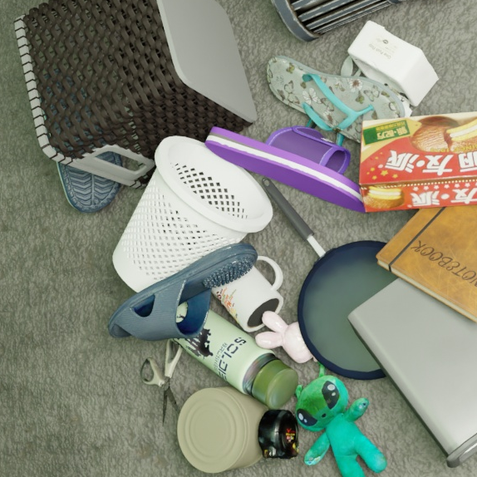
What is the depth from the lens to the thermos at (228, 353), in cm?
115.2
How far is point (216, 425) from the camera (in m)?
1.117
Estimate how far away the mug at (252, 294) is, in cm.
115.6
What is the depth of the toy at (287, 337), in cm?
112.1
